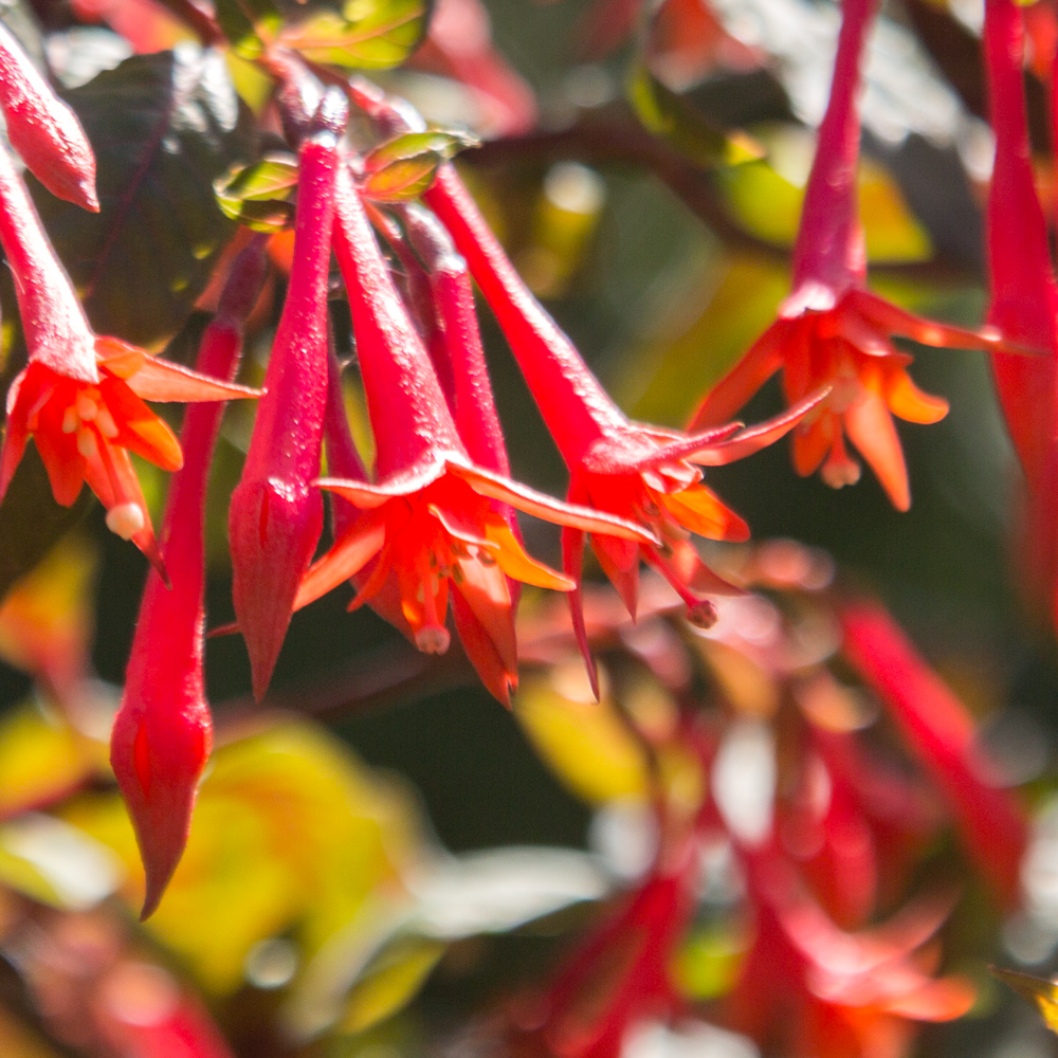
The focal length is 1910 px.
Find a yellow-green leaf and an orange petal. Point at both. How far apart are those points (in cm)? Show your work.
Yellow-green leaf: at (685, 124), depth: about 20.7 cm
Orange petal: at (547, 505), depth: about 14.6 cm
Gap across the image: about 4.5 cm
Depth gap = 20.7 - 14.6 = 6.1 cm
Distance = sqrt(gap across the image^2 + depth gap^2) = sqrt(4.5^2 + 6.1^2) = 7.6 cm
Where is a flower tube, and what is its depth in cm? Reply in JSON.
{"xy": [179, 622], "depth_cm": 15.6}
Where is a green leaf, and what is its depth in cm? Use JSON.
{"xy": [150, 190], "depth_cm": 17.3}
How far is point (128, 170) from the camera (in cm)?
17.3
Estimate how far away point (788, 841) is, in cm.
27.7
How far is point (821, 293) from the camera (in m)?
0.169
